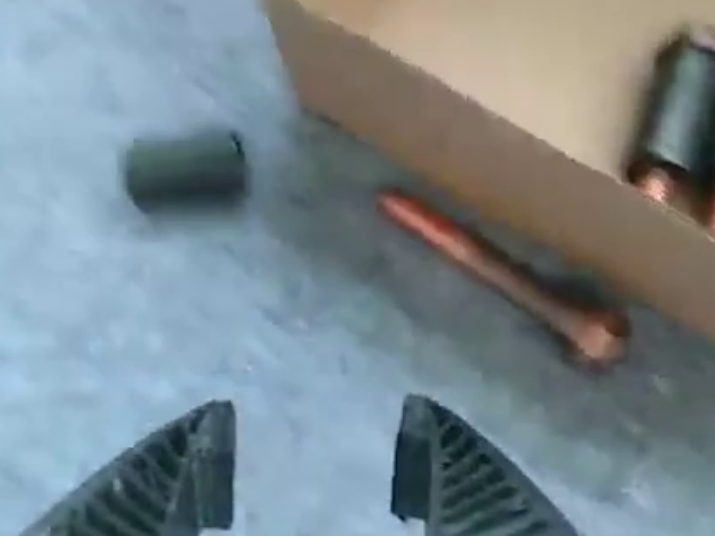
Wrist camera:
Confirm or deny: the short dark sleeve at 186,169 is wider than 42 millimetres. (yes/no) no
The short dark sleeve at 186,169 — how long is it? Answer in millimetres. It's about 38 millimetres long.
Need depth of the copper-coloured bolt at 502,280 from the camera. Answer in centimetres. Somewhere near 21 centimetres.
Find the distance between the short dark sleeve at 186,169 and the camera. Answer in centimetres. Maybe 23 centimetres.
